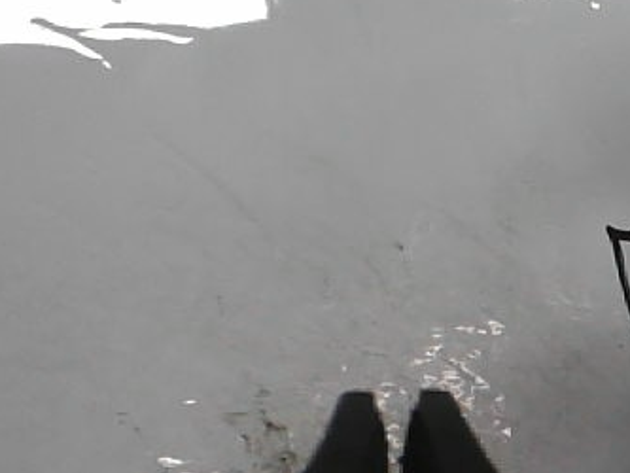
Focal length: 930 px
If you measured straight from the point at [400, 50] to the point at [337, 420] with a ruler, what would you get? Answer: About 9.5 inches.
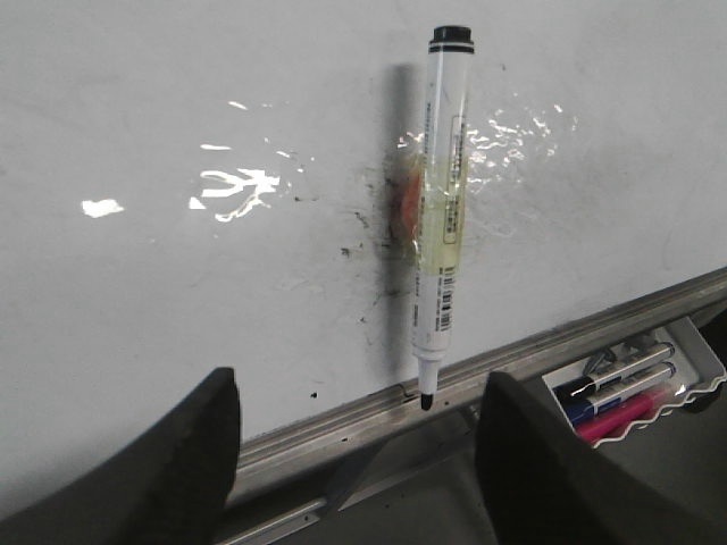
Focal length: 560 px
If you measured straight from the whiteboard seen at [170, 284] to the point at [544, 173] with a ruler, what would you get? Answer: About 6.9 inches.
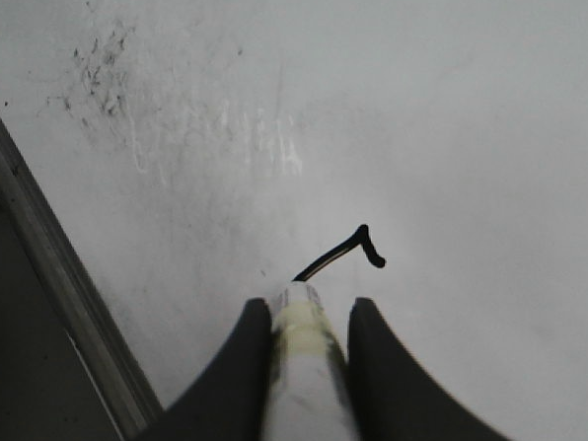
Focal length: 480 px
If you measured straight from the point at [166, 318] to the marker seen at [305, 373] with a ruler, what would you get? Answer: About 5.1 inches.
